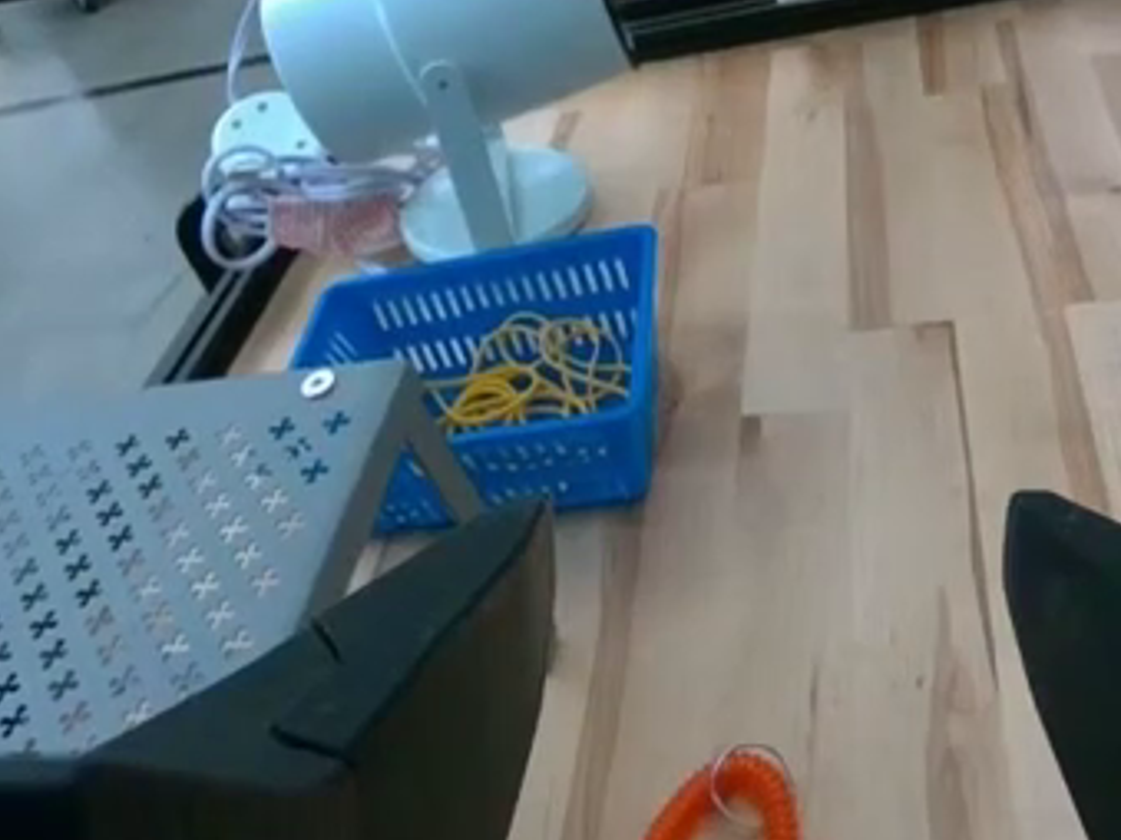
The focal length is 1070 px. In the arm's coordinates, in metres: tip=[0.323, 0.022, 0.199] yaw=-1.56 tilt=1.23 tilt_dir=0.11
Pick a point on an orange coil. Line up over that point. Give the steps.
Orange coil: pixel (748, 778)
Spot straight below the gripper: below the image
Error right in the image ≈ -0.046 m
Error up in the image ≈ 0.085 m
Image right, in the arm's axes = (cos(yaw), sin(yaw)) = (cos(-1.56), sin(-1.56)) = (0.011, -1.000)
Image up, in the arm's axes = (-sin(yaw), cos(yaw)) = (1.000, 0.011)
Move = error right × image right + error up × image up = -0.046 × (0.011, -1.000) + 0.085 × (1.000, 0.011) = (0.084, 0.047) m
New position = tip + move = (0.323, 0.022) + (0.084, 0.047) = (0.407, 0.069) m
Length of the move = √(0.084² + 0.047²) = 0.096 m
Already lined up (within 0.02 m)? 0.096 ≥ 0.02, so no
